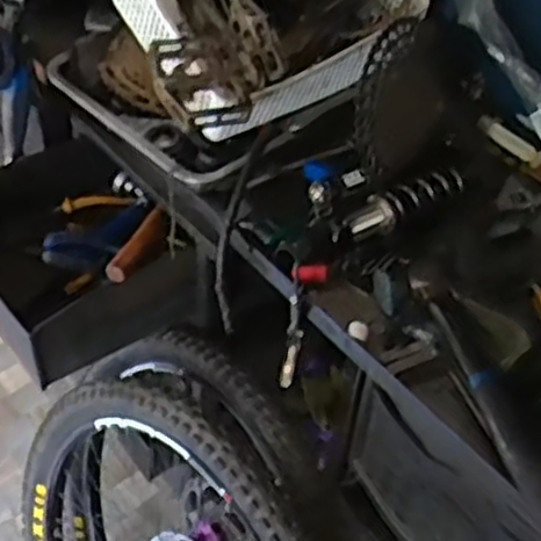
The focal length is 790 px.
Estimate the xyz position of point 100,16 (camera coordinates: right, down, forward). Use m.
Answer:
(-0.239, -0.356, 1.151)

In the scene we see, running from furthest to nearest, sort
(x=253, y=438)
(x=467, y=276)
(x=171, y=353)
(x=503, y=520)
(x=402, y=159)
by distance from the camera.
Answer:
(x=171, y=353), (x=253, y=438), (x=402, y=159), (x=467, y=276), (x=503, y=520)

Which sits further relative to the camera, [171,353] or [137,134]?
[171,353]

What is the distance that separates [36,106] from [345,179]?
549 millimetres

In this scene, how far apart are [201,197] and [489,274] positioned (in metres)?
0.341

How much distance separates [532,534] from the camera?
69.7 centimetres

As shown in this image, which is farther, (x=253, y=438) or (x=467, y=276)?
(x=253, y=438)

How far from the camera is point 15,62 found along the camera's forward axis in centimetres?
112.1

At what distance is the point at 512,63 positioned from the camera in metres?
0.943

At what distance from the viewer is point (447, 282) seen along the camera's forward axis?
84.9 centimetres

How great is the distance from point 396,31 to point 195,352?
50.0 centimetres

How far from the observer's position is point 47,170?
1.224 metres

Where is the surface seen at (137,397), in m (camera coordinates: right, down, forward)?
(-0.177, 0.170, 1.053)

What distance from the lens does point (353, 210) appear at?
0.901 metres

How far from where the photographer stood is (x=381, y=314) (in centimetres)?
86.6

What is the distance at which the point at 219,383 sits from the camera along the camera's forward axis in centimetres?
107.7

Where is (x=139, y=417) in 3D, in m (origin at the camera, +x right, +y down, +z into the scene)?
(-0.175, 0.198, 1.059)

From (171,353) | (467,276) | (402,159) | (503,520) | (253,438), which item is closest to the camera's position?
(503,520)

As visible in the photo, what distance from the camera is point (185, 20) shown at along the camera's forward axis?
978mm

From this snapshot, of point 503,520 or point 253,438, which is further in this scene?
point 253,438

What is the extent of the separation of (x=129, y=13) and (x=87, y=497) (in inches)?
33.59

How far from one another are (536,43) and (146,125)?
1.618ft

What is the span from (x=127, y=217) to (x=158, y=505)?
2.150 feet
